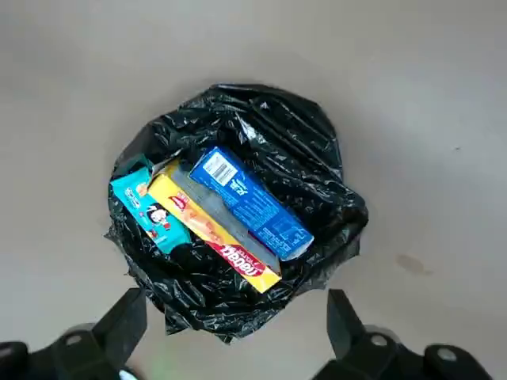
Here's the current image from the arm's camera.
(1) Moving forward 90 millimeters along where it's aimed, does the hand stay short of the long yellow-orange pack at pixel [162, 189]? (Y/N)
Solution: Y
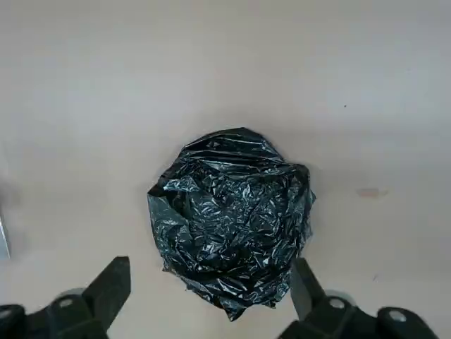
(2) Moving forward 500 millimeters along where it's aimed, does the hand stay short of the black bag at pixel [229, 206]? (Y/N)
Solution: N
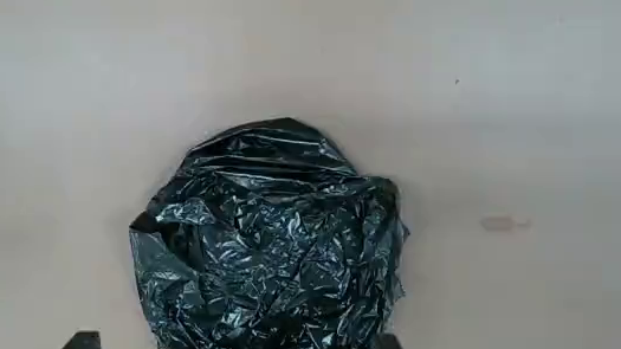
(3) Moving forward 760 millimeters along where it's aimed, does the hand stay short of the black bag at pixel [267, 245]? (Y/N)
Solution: N
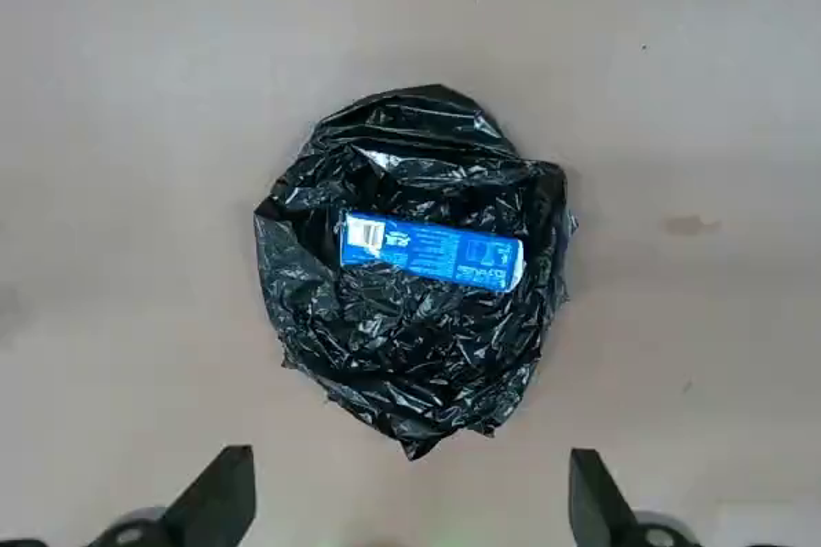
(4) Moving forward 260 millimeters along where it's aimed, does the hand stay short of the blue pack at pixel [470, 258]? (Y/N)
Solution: Y
